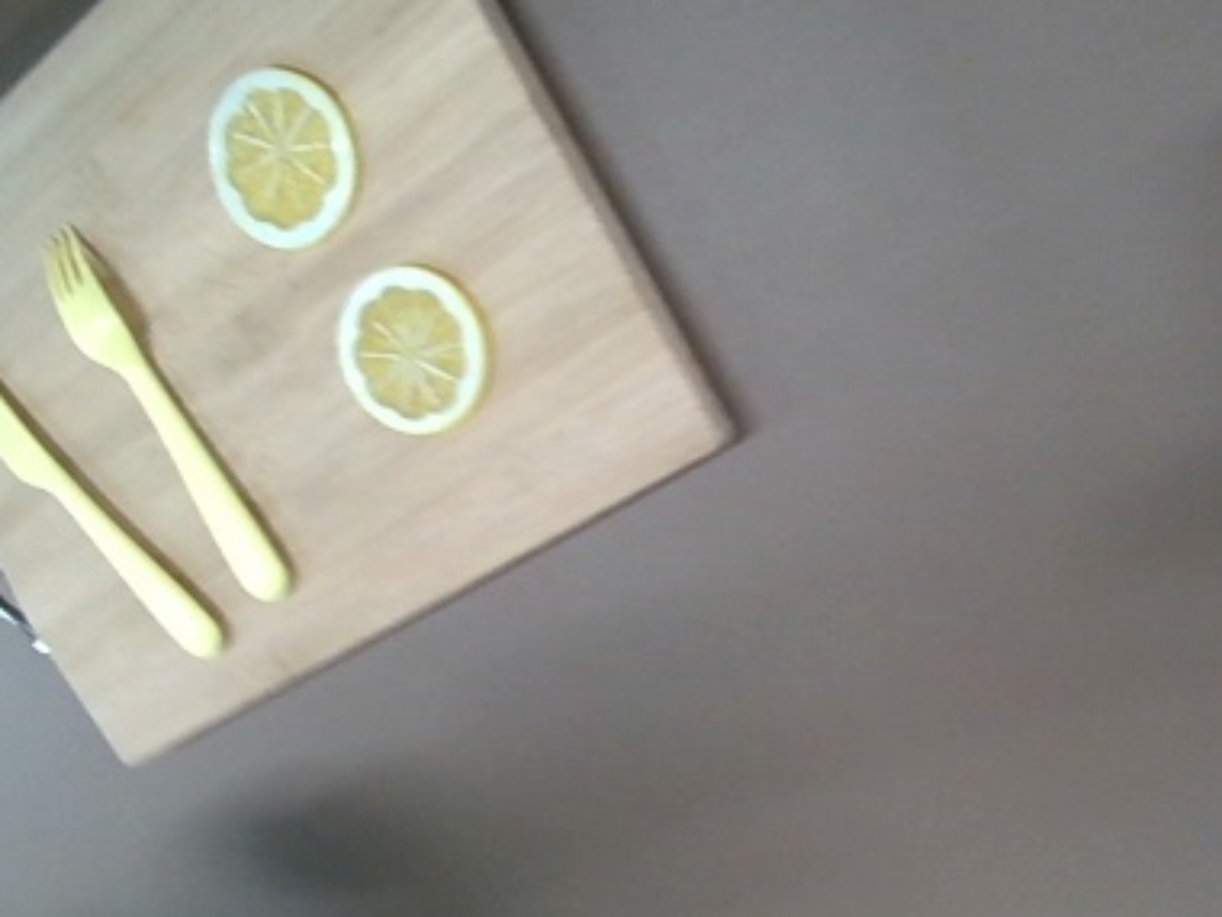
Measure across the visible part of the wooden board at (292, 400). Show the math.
Physical span ≈ 24.3 cm
Endpoints: (81, 26), (413, 614)
Span in the image = √((413 - 81)² + (614 - 26)²) = 675 px
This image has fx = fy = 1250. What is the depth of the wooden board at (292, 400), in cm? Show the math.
Depth = focal length · physical span / span in the image = 1250 · 24.3 / 675 = 45.0 cm
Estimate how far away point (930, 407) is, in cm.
41.1
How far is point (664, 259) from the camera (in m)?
0.421
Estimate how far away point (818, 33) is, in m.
0.381
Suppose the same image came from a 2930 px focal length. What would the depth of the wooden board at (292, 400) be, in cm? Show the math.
Depth = focal length · physical span / span in the image = 2930 · 24.3 / 675 = 105.5 cm
